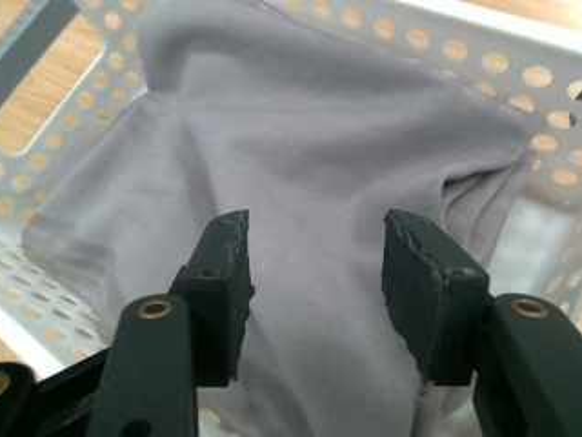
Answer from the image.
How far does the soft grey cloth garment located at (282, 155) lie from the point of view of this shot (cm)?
17.1 centimeters.
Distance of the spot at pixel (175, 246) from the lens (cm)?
17.7 centimeters.
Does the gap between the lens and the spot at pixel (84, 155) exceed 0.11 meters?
Yes.
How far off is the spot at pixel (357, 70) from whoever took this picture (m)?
0.163 meters.
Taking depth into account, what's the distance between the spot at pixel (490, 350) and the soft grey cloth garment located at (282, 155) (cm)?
12.0 centimeters.
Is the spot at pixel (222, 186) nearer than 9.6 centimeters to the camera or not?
No.
